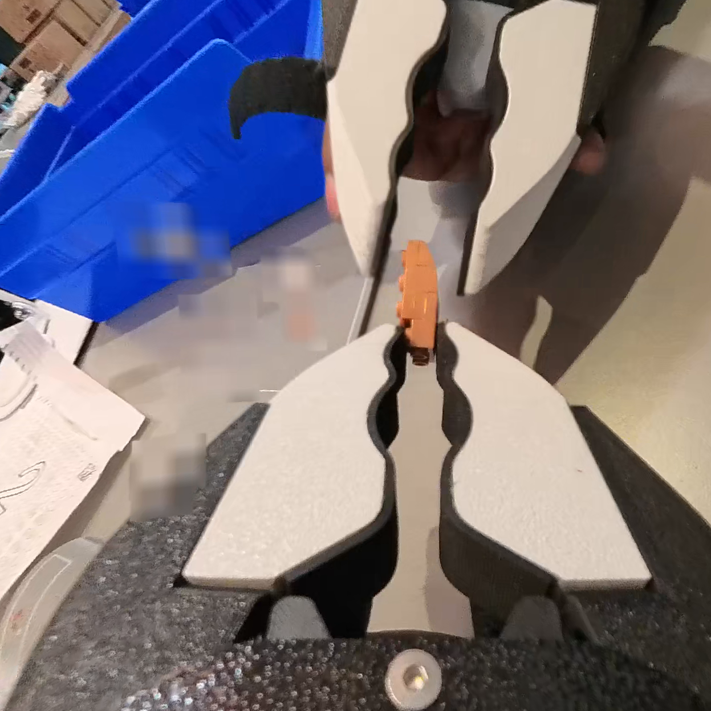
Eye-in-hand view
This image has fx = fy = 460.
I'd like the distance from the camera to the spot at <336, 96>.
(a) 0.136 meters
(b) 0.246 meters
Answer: a
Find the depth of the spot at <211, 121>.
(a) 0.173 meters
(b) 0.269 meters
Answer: b
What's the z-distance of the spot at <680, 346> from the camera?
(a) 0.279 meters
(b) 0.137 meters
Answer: b
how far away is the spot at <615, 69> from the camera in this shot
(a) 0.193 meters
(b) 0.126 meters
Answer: b
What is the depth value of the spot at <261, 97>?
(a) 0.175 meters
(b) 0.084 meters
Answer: a
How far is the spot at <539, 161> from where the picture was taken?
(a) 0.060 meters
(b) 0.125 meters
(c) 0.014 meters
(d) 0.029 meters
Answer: b
